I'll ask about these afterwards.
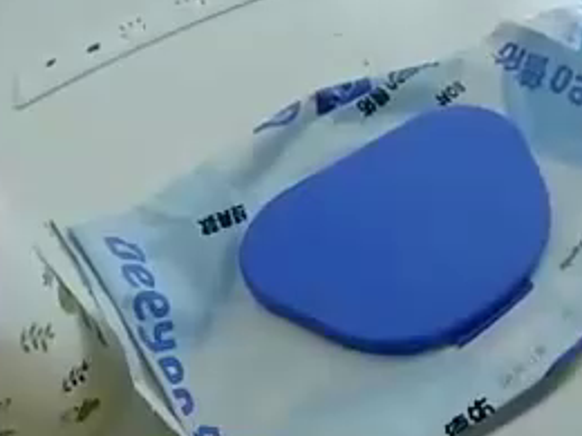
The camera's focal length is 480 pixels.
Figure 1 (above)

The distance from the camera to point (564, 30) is 17.1 centimetres.
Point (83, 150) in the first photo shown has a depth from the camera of 21.3 centimetres.
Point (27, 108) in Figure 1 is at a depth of 25.3 centimetres.
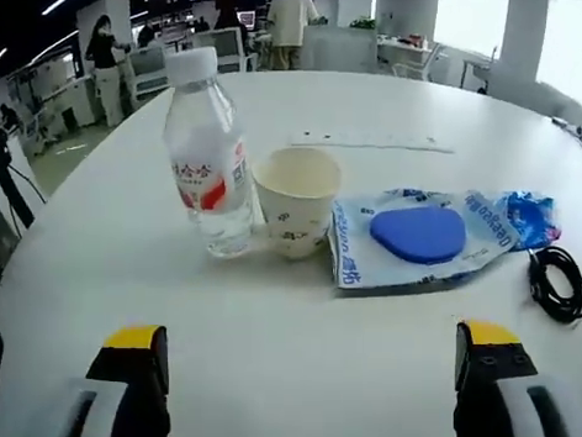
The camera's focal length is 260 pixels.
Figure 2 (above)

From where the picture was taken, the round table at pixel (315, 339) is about 18.0 centimetres away.
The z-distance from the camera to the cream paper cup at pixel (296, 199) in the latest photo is 17.6 centimetres.
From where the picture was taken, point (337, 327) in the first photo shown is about 12.6 centimetres away.
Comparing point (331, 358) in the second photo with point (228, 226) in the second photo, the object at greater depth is point (228, 226) in the second photo.
